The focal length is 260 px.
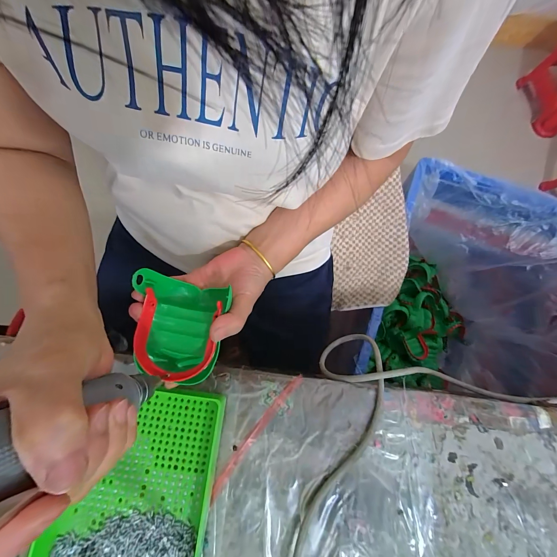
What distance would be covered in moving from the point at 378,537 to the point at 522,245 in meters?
0.73

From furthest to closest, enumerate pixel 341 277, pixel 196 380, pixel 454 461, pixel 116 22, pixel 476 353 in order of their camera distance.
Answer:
pixel 476 353, pixel 341 277, pixel 454 461, pixel 196 380, pixel 116 22

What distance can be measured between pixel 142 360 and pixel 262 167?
0.20 meters

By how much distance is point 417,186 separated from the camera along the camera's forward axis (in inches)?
26.51

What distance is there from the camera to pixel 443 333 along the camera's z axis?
833mm

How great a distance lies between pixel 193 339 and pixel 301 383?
134 millimetres

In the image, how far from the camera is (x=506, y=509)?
10.37 inches

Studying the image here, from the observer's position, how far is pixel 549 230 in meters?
0.62

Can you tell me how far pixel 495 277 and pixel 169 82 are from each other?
37.11 inches

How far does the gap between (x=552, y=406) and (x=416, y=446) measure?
0.533 ft

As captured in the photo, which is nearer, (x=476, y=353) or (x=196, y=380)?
(x=196, y=380)

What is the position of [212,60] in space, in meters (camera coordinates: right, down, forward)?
(-0.044, -0.145, 0.174)

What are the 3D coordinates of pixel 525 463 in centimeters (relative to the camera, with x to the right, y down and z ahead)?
(26.0, 19.4, 27.5)

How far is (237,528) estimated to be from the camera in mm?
264

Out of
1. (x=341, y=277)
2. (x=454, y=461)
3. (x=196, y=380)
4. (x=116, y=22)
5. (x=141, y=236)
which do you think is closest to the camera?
(x=116, y=22)

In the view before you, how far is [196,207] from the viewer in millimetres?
304

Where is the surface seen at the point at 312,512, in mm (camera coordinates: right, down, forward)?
(34, 238, 267)

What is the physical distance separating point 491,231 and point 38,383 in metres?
0.90

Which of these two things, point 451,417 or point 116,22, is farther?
point 451,417

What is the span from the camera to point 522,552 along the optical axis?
10.03 inches

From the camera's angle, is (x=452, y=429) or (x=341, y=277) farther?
(x=341, y=277)

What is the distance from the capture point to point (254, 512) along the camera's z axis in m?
0.27

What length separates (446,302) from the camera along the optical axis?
0.88 meters
